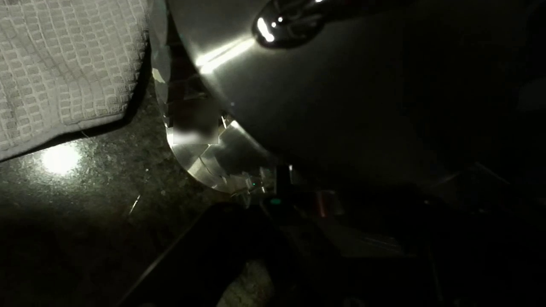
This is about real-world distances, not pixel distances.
distance the spot at (106, 43) and the spot at (0, 134)
Answer in a sentence. -> Taking depth into account, the spot at (106, 43) and the spot at (0, 134) are 0.159 m apart.
Depth to the spot at (147, 47), please. Answer in a sentence. -> The image puts the spot at (147, 47) at a depth of 0.422 m.
Quick sanity check: the spot at (205, 189) more than 0.98 m out from the camera? Reply YES or NO. -> NO
